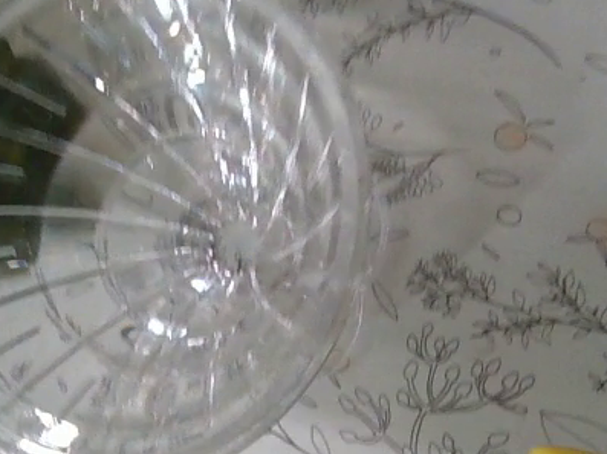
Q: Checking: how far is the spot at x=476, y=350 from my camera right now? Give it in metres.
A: 0.171 m
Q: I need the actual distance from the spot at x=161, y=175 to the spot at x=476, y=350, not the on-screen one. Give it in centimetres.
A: 11.1 cm
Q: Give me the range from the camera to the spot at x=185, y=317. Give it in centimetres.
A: 18.9 cm
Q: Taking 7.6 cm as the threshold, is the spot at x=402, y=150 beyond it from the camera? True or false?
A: True
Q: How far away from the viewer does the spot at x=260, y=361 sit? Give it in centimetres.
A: 18.0 cm
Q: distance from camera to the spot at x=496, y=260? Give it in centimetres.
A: 17.3 cm
